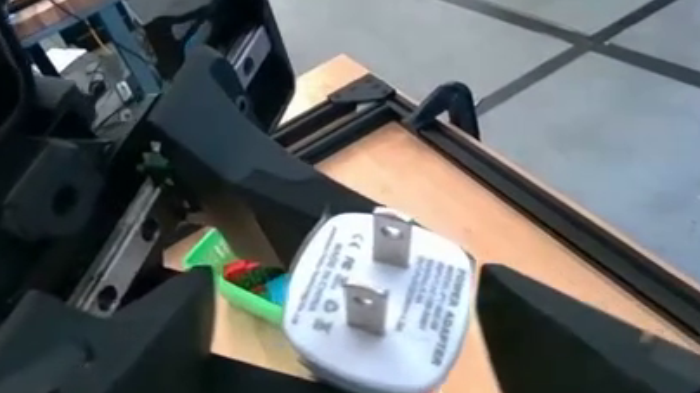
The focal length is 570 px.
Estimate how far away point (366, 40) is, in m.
2.650
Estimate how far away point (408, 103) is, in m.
0.615
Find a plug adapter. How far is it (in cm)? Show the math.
Position in the image: (378, 303)
Endpoints: (341, 389), (413, 221)
Size in the image = √((413 − 341)² + (389 − 221)²) = 183 px
Physical size ≈ 3.1 cm
Distance = focal length × physical size / size in the image = 570 × 3.1 / 183 = 9.7 cm
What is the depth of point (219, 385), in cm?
10.2
